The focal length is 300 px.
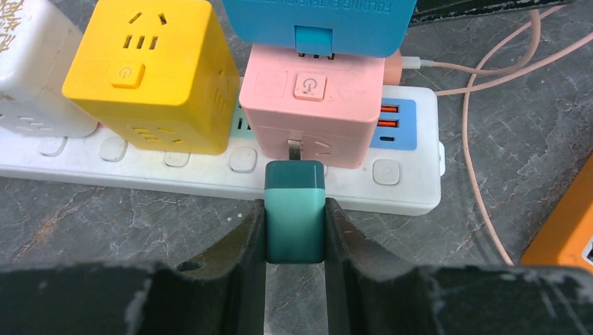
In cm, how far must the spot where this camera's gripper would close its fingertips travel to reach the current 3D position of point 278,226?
2.5

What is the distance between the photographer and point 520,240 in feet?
0.602

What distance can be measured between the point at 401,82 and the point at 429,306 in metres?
0.217

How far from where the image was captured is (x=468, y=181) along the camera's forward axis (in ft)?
0.648

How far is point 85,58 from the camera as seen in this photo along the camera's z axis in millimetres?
140

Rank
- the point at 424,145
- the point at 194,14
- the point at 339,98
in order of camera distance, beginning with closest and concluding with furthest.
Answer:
1. the point at 339,98
2. the point at 194,14
3. the point at 424,145

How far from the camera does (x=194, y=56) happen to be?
0.140 m

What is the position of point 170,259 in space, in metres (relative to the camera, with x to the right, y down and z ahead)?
(-0.084, 0.059, 0.193)

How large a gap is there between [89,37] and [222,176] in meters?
0.095

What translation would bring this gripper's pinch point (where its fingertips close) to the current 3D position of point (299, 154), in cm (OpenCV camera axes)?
(0.1, -2.6, 0.6)

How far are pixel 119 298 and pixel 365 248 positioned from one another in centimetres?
6.7

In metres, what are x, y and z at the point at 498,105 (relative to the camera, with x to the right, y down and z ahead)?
(0.141, -0.046, 0.215)

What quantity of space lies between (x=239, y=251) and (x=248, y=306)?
1.6cm

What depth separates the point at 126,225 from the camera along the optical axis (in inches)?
7.97

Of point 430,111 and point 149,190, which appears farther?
point 149,190

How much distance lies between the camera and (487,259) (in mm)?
181

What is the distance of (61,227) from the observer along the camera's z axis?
8.06 inches

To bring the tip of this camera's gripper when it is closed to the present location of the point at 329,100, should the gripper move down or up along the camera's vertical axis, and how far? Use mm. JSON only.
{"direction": "up", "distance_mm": 47}

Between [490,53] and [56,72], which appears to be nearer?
[56,72]

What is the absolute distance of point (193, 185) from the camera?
185mm

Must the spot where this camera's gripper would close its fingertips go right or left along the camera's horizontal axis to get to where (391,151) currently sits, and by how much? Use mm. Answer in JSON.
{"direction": "right", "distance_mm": 56}

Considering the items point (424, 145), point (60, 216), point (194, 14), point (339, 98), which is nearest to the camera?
point (339, 98)

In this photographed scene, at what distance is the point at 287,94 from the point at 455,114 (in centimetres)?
14.5

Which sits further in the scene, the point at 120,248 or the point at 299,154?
the point at 120,248

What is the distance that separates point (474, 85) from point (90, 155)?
269mm

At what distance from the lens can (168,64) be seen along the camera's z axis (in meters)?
0.139

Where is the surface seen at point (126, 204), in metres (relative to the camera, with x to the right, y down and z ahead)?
(-0.121, 0.025, 0.207)
